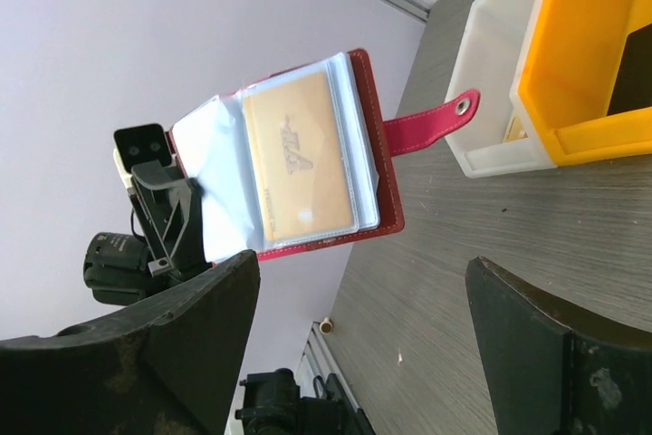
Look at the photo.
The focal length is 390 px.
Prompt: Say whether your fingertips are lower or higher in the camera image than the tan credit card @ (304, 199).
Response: lower

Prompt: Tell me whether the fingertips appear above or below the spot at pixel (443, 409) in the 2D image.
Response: above

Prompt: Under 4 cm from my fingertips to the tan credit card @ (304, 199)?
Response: no

